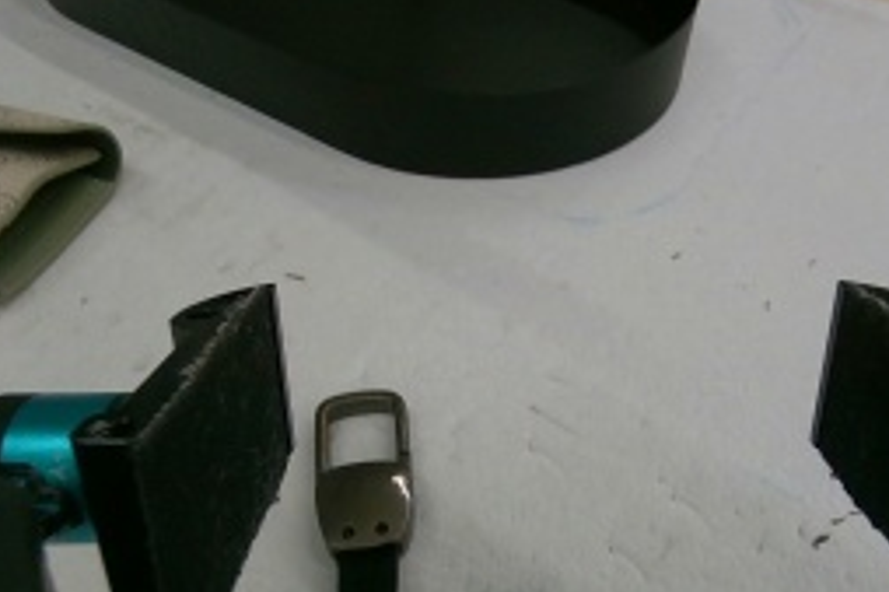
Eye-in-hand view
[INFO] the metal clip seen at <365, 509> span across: 2 centimeters.
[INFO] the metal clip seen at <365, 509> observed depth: 15 centimeters.
